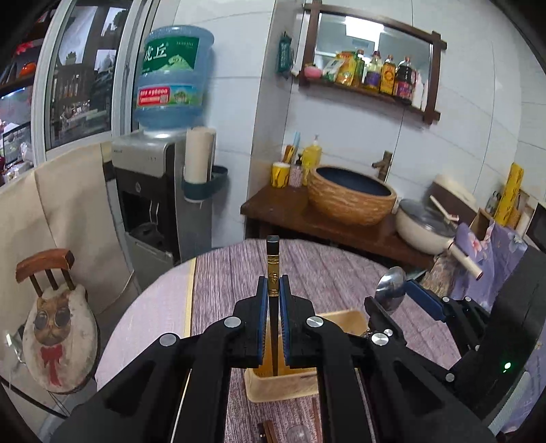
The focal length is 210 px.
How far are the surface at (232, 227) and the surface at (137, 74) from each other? 82.2 cm
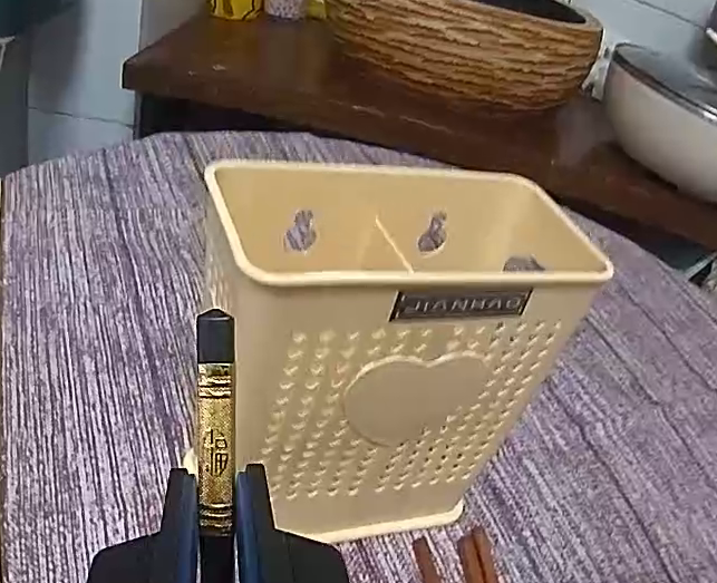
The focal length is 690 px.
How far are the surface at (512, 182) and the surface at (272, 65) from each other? 60.8 cm
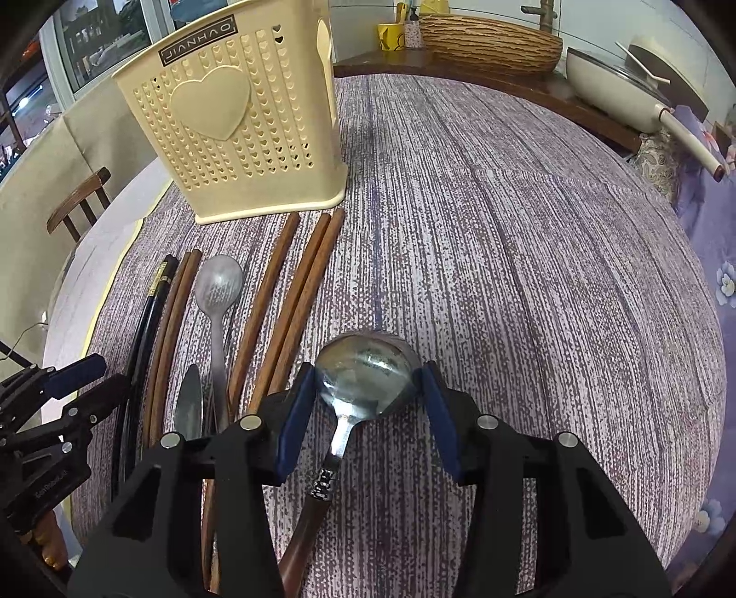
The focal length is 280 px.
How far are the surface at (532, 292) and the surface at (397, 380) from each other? 9.6 cm
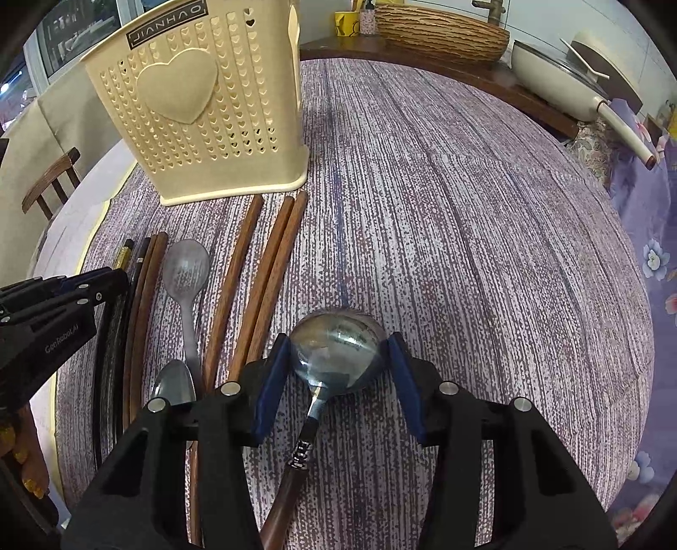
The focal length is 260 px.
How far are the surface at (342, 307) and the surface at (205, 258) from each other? 8.9 cm
